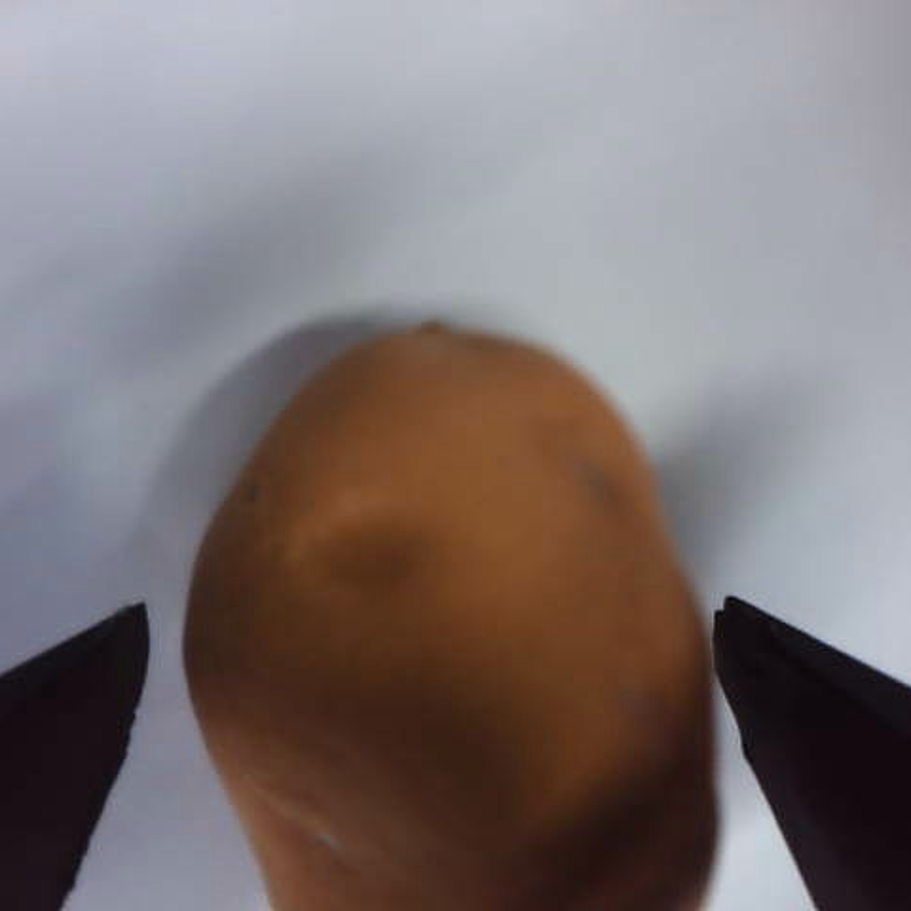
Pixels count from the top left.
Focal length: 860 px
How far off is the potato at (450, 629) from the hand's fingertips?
Measured from the fingertips, the potato at (450, 629) is 22 millimeters away.

